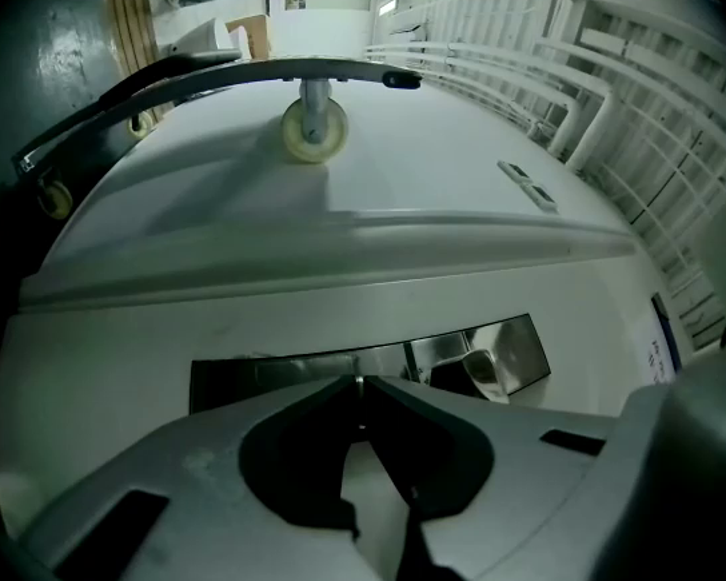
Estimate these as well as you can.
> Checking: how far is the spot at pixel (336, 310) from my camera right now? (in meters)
0.170 m
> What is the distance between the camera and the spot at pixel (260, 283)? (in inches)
7.2 in
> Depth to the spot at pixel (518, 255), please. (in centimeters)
23.8 cm
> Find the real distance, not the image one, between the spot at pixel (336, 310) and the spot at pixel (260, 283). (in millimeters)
81 mm
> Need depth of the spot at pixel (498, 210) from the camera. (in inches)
12.9 in
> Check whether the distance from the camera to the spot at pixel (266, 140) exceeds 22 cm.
yes
